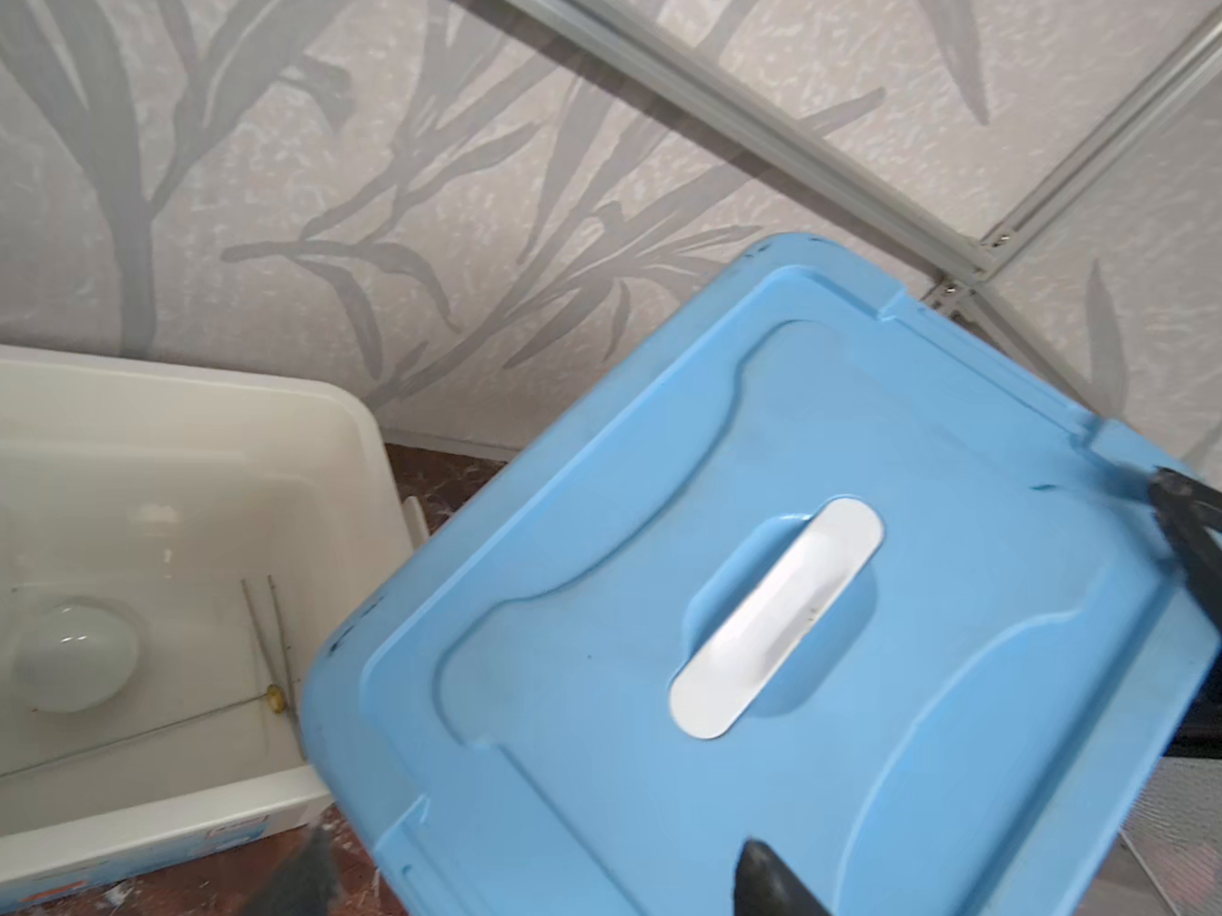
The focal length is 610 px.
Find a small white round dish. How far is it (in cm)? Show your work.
Pixel: (75, 656)
Edges: (76, 603), (76, 712)
Span in pixels = 712 - 603 = 109 px
Actual span ≈ 6.8 cm
Distance = focal length * actual span / span in pixels = 610 * 6.8 / 109 = 38.1 cm
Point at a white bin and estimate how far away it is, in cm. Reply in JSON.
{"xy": [39, 401], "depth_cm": 31.5}
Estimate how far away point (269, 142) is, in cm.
44.3
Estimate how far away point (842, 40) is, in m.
0.50
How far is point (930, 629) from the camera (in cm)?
22.5
